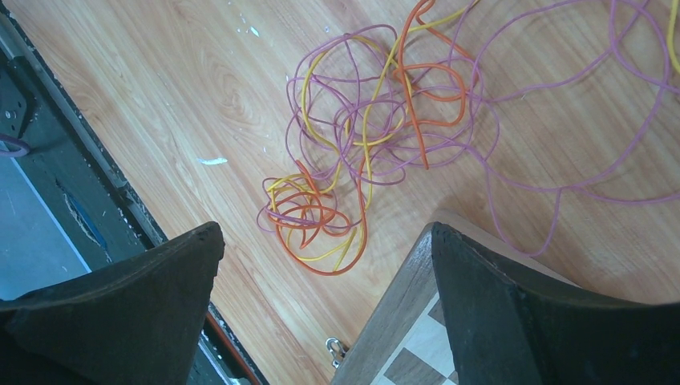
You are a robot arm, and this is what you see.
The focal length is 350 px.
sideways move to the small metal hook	0.2 inches to the right
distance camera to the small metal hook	10.7 inches
